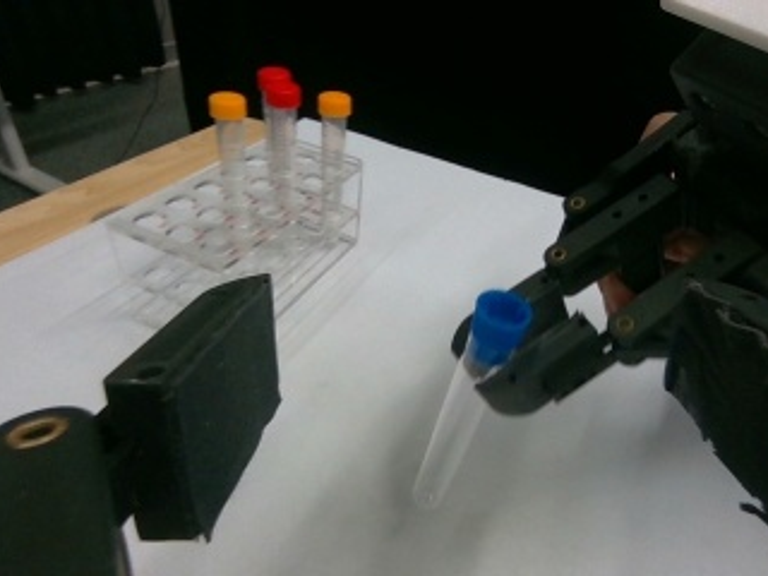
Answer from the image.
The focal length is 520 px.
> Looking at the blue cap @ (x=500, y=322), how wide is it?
1.5 cm
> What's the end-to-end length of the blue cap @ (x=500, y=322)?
2.3 cm
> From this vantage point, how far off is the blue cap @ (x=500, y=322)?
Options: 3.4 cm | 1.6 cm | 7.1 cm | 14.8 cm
14.8 cm
